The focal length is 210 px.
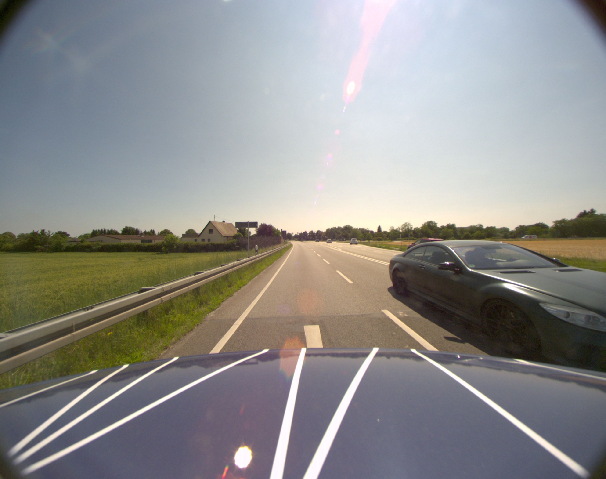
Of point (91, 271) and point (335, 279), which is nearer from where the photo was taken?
point (335, 279)

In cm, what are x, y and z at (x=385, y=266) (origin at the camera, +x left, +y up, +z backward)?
(-245, -76, -641)

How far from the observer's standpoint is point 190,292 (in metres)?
4.93

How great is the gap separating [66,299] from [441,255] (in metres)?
13.0

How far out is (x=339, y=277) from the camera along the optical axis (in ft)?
29.7

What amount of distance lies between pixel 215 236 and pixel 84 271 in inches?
1698

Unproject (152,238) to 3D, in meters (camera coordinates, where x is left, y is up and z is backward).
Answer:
(49.01, 1.03, -68.91)

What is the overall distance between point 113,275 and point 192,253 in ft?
90.7

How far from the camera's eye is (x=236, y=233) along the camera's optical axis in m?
60.2

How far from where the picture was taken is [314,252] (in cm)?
2678

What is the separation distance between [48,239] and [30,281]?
62853 mm

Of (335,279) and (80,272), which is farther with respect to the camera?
(80,272)

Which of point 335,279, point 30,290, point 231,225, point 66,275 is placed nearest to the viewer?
point 335,279

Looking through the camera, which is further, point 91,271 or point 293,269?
point 91,271

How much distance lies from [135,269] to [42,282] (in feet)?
16.4

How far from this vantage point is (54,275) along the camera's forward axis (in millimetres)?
16569

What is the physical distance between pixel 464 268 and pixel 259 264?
10.5 meters

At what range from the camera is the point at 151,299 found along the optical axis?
3.64 metres

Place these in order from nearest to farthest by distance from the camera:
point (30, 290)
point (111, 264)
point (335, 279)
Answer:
point (335, 279), point (30, 290), point (111, 264)

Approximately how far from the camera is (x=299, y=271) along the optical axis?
11202 millimetres

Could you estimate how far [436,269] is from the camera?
217 inches

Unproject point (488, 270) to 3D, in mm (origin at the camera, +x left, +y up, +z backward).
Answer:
(-3855, -594, -4449)

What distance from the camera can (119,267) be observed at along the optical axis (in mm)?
20726
